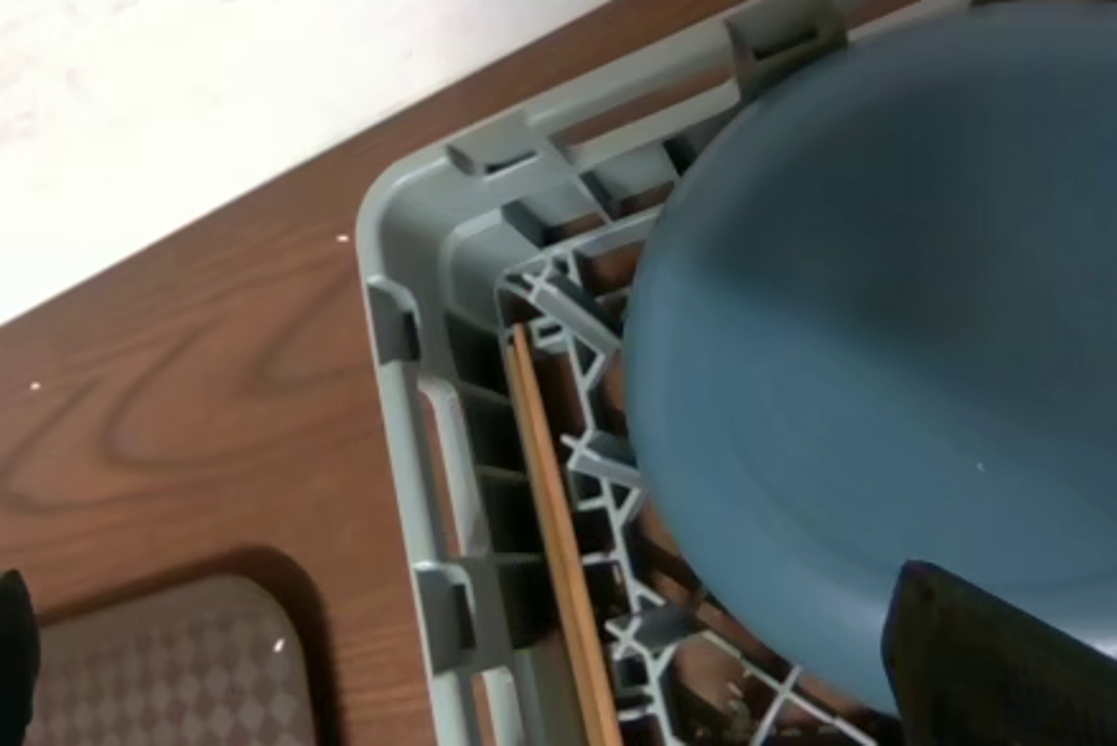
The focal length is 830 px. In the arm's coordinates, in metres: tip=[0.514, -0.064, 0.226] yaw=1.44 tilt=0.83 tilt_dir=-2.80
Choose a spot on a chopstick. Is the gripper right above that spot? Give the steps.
Chopstick: pixel (548, 515)
Going straight down, the gripper lands at: (721, 607)
Gap right in the picture ≈ -0.070 m
Gap up in the picture ≈ 0.031 m
Picture right, in the arm's axes = (cos(yaw), sin(yaw)) = (cos(1.44), sin(1.44)) = (0.130, 0.991)
Picture up, in the arm's axes = (-sin(yaw), cos(yaw)) = (-0.991, 0.130)
Move = gap right * picture right + gap up * picture up = -0.070 * (0.130, 0.991) + 0.031 * (-0.991, 0.130) = (-0.040, -0.065) m
Target = tip + move = (0.514, -0.064) + (-0.040, -0.065) = (0.474, -0.129) m
Length of the move = sqrt((-0.040)^2 + (-0.065)^2) = 0.076 m
Lined up (within 0.02 m)? 0.076 >= 0.02, so no
